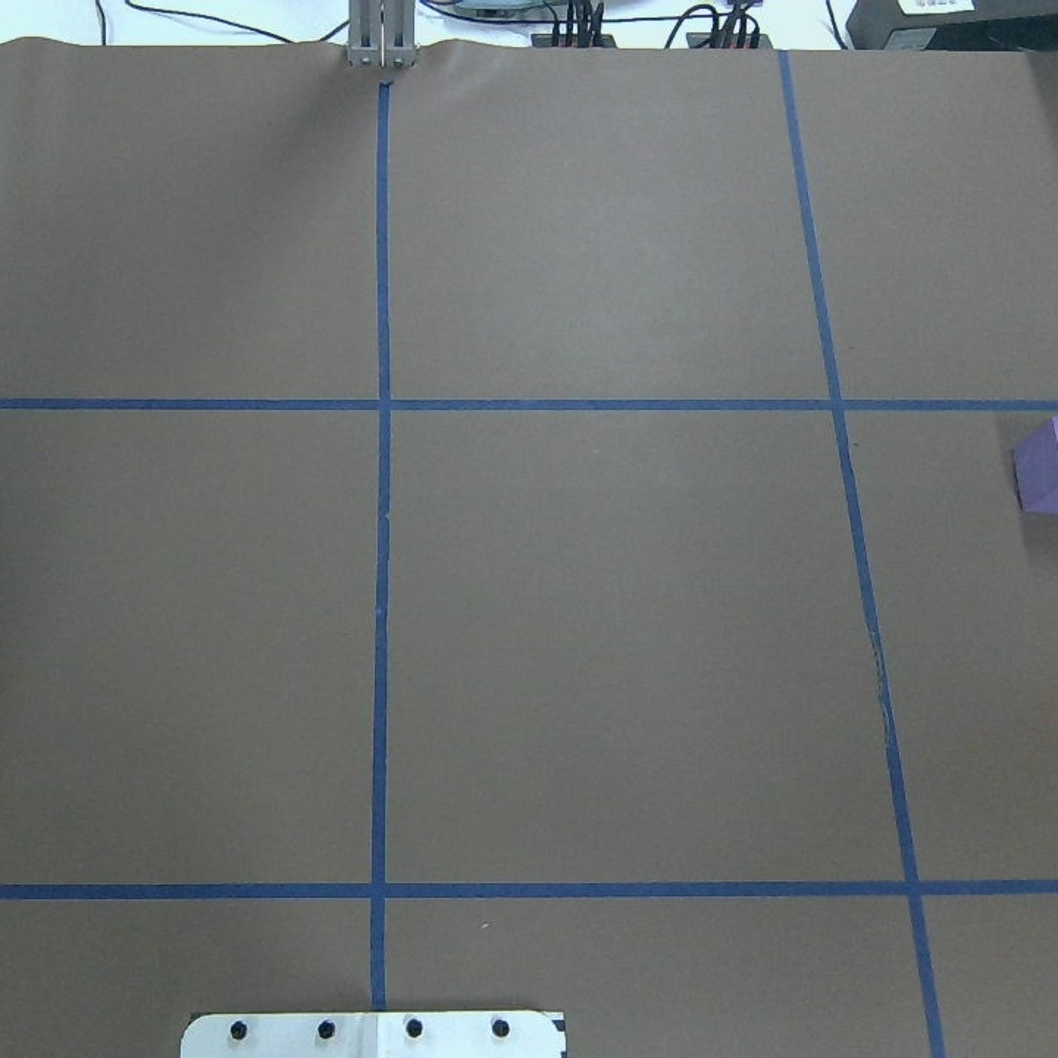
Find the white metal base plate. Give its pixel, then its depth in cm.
(382, 1035), 70.5 cm
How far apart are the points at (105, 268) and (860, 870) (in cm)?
81.6
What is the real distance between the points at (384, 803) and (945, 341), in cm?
65.4
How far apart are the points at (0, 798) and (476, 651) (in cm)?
38.5
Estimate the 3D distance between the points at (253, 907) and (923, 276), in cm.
81.3
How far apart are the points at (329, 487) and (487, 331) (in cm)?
20.9
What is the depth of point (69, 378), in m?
0.906
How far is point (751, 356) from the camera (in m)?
0.928
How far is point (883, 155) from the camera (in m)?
1.001
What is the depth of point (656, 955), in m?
0.747
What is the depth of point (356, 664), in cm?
81.9
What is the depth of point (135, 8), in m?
1.206
